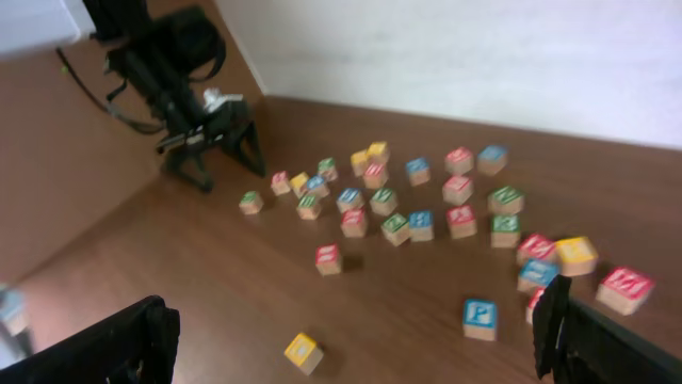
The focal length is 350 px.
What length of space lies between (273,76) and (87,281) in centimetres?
70.7

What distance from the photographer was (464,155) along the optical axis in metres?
0.571

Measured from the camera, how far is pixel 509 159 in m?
0.577

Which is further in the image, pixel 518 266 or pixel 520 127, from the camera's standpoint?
pixel 520 127

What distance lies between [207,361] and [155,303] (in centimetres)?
46.3

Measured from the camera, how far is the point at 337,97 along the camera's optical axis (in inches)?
35.94

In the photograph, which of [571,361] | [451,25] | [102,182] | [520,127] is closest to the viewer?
[571,361]

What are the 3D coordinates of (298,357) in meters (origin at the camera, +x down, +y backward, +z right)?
(0.197, -0.406, -0.046)

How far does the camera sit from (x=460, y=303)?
0.424 m

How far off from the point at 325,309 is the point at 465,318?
0.187 metres

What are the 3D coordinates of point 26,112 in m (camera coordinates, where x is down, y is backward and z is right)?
(-0.165, -0.722, -0.657)

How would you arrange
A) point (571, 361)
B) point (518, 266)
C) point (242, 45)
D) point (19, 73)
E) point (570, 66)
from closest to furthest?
point (571, 361), point (518, 266), point (570, 66), point (19, 73), point (242, 45)

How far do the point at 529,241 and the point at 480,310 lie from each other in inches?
4.43

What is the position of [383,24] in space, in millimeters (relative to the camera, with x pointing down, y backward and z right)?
(-323, -668, 87)

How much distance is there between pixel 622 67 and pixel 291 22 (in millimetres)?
663

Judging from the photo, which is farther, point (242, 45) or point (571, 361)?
point (242, 45)

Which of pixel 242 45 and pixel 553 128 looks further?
pixel 242 45

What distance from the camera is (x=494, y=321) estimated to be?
36.6 centimetres

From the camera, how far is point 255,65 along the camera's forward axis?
1.069 m

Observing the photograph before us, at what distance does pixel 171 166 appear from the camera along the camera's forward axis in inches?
18.79

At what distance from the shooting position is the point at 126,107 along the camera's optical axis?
33.06 inches

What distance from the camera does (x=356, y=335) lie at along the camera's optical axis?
43.7 cm

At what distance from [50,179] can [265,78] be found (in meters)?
0.615
